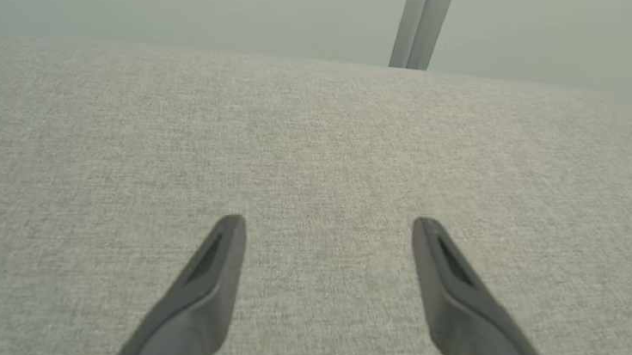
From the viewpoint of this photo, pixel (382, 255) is 0.180 meters away.
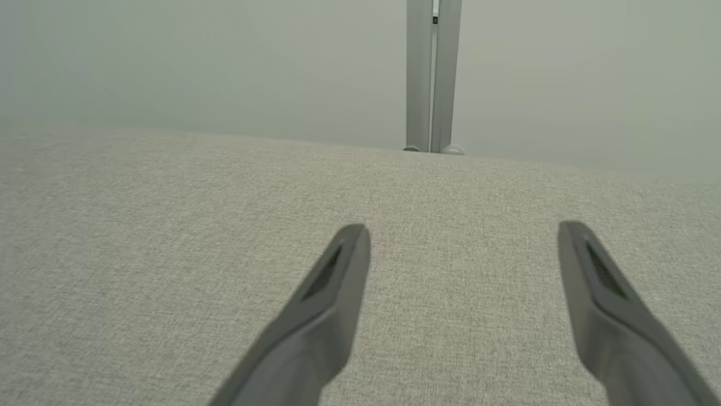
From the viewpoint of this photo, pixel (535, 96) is 0.686 meters away.
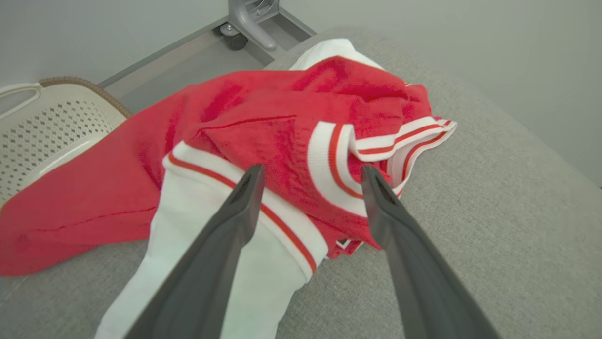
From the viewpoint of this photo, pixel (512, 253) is 0.190 meters away.
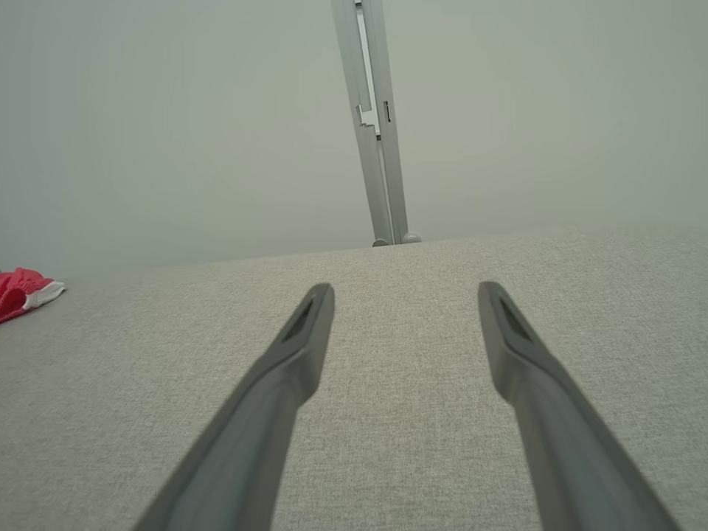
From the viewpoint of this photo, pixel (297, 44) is 0.619 meters away.
